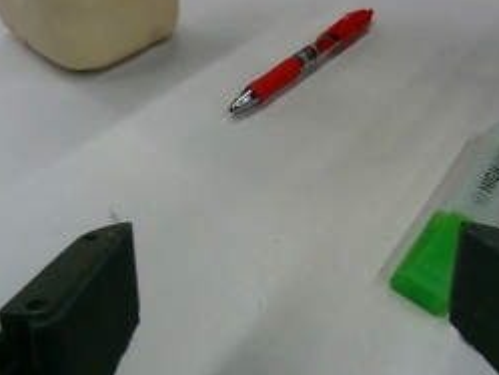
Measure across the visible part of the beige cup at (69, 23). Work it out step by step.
Physical span ~ 9.2 cm
Opposite edges: (5, 23), (175, 23)
Apparent span = 175 - 5 = 170 px
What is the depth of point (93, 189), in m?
0.191
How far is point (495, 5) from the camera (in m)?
0.346
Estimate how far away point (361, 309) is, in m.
0.166
